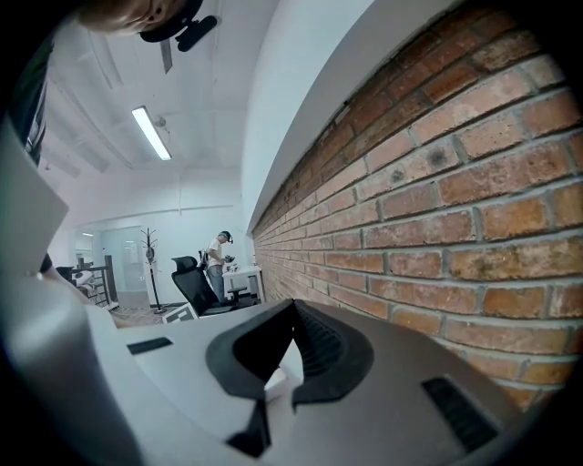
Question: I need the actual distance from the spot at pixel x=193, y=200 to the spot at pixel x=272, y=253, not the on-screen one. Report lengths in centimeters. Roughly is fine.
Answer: 271 centimeters.

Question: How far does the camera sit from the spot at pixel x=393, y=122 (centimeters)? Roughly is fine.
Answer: 20 centimeters.

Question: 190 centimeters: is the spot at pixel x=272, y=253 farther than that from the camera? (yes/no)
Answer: No.

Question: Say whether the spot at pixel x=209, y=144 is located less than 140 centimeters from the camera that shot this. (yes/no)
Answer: No.

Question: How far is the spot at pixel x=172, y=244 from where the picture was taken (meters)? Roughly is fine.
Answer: 2.43 meters.

